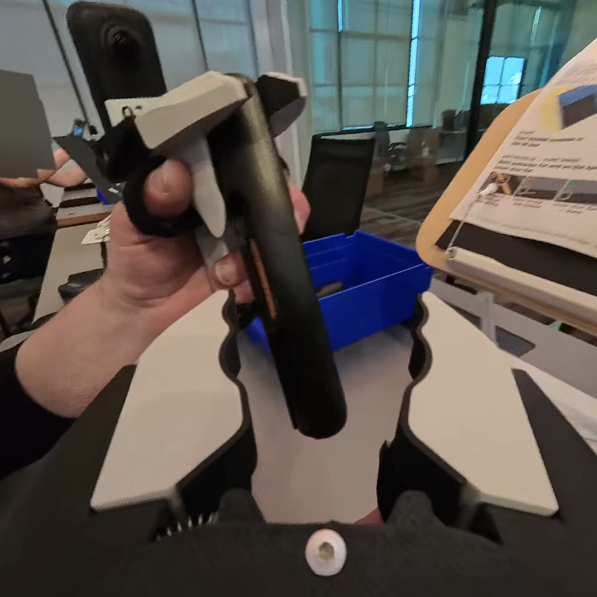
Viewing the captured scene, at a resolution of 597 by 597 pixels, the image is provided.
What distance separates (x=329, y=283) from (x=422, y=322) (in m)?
0.55

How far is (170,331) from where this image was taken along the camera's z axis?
10.5 cm

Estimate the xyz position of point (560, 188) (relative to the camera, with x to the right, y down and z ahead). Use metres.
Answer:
(0.243, -0.101, 0.299)

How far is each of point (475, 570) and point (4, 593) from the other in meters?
0.07

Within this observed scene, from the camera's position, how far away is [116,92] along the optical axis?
23.0cm

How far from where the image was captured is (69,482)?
0.06m

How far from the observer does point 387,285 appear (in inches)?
19.22

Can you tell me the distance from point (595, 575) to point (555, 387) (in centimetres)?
44.1

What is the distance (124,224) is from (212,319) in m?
0.12

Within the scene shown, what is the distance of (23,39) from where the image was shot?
3971 millimetres

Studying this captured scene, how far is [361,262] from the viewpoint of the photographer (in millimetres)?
693

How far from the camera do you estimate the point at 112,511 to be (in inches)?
2.31

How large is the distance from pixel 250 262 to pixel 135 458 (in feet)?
0.38

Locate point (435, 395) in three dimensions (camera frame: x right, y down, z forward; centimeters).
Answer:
(3.3, 2.3, 7.7)

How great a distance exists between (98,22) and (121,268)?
0.14 metres

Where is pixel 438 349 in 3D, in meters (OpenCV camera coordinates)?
(0.040, 0.015, 0.093)

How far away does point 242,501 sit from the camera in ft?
0.19

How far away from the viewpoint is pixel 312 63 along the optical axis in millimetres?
5179
